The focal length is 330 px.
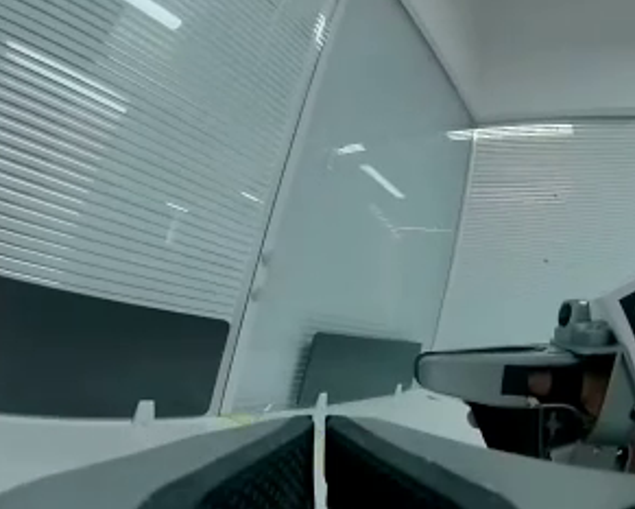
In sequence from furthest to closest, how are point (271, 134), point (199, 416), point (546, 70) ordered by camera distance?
point (546, 70) > point (271, 134) > point (199, 416)

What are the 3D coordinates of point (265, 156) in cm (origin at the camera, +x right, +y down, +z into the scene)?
(-13.3, -25.1, 81.4)

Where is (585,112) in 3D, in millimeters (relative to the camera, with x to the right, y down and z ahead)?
(1468, -785, 1429)

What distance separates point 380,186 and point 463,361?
1069 millimetres

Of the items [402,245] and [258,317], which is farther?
[402,245]

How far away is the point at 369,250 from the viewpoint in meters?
1.181

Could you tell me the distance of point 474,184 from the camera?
70.93 inches

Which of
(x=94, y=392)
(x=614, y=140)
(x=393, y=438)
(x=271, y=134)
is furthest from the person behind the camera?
(x=614, y=140)

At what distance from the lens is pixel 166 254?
656 millimetres

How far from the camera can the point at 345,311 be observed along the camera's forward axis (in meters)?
1.112

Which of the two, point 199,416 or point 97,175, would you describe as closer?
point 97,175

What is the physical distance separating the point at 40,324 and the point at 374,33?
1330 millimetres

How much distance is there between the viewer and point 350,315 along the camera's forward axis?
1.137 meters

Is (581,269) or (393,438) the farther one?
(581,269)

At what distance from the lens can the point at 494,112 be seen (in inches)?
70.13

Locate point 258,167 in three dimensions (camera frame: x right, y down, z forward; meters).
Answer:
(-0.148, -0.220, 0.805)

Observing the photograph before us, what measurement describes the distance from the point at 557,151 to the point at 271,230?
1.657 metres

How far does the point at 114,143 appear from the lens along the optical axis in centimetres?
55.4

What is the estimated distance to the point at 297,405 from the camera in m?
0.967

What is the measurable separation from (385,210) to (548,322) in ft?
3.302

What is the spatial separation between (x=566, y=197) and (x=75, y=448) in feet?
6.799

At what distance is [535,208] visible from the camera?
1.545 metres

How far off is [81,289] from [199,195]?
0.310m
